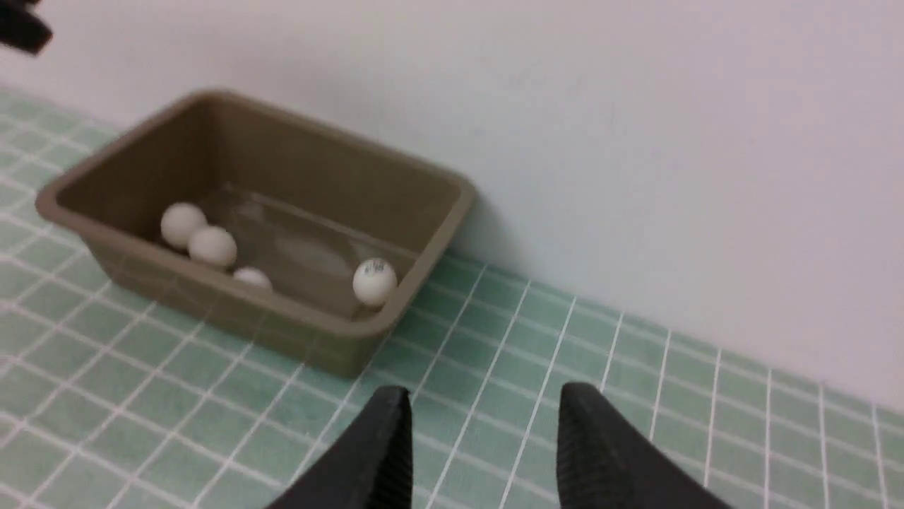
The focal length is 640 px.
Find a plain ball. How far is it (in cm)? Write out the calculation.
Position in the image: (183, 220)
Edge pixels: (165, 240), (196, 206)
Apparent size = sqrt((196 - 165)^2 + (240 - 206)^2) = 46 px
Real size: about 4.2 cm
Depth = focal length * real size / apparent size = 640 * 4.2 / 46 = 58.4 cm
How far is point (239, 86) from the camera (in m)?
0.645
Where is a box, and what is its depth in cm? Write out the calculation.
Position in the image: (325, 202)
Edge pixels: (207, 321), (289, 113)
Apparent size = sqrt((289 - 207)^2 + (321 - 113)^2) = 224 px
Real size: about 21.2 cm
Depth = focal length * real size / apparent size = 640 * 21.2 / 224 = 60.6 cm
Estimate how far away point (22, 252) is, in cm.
60.2
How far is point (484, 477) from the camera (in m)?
0.506
